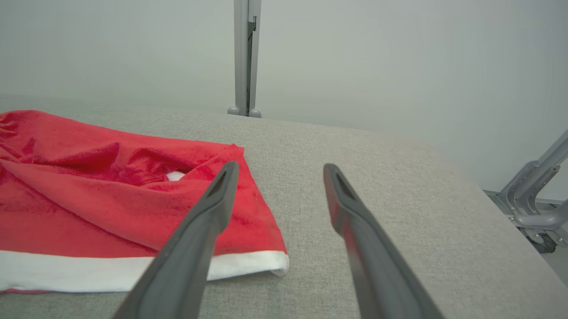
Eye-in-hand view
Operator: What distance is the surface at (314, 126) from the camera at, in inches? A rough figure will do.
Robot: Roughly 17 in
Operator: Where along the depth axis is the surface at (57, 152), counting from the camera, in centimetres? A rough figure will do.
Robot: Roughly 22 cm
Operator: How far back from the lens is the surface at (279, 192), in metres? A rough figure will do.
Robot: Roughly 0.25 m
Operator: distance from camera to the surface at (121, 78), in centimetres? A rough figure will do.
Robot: Roughly 66 cm
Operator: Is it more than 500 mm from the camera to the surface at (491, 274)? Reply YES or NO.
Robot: NO
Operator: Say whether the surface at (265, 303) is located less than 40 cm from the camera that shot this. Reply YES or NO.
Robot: YES
